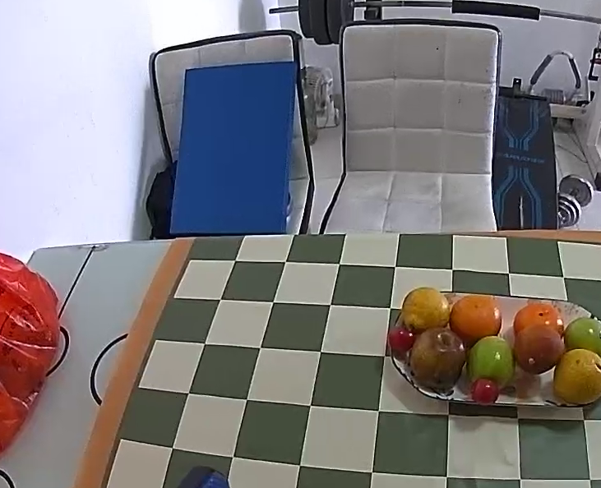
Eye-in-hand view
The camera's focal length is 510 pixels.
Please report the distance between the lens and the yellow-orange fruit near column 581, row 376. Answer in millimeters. approx. 454 mm
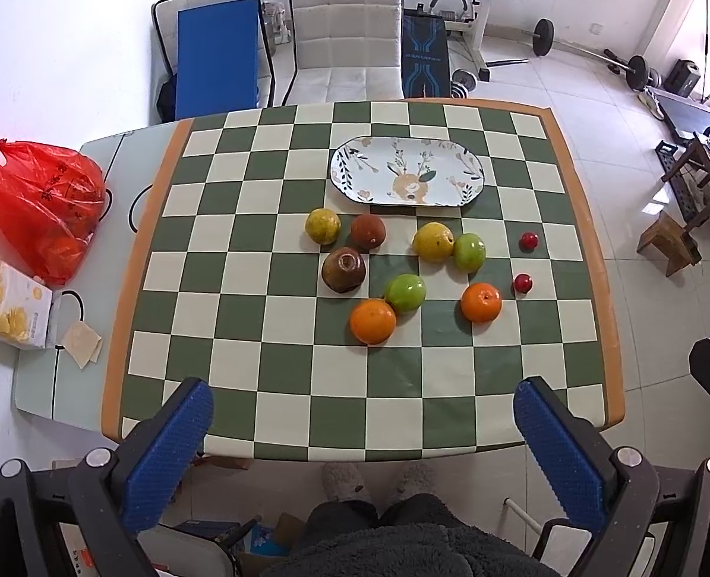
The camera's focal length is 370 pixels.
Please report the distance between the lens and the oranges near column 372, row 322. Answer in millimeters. approx. 503 mm
